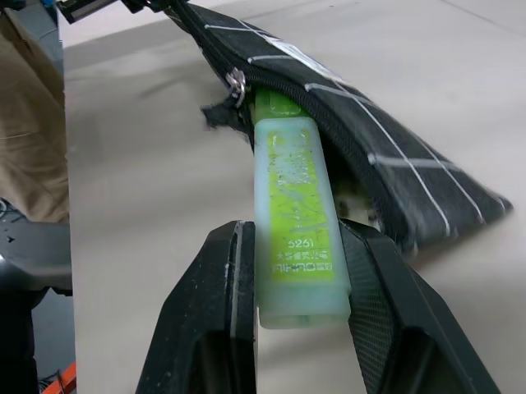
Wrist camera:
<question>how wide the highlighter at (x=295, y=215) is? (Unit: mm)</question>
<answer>About 23 mm.</answer>
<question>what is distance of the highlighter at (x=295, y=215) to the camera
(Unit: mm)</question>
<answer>About 91 mm.</answer>
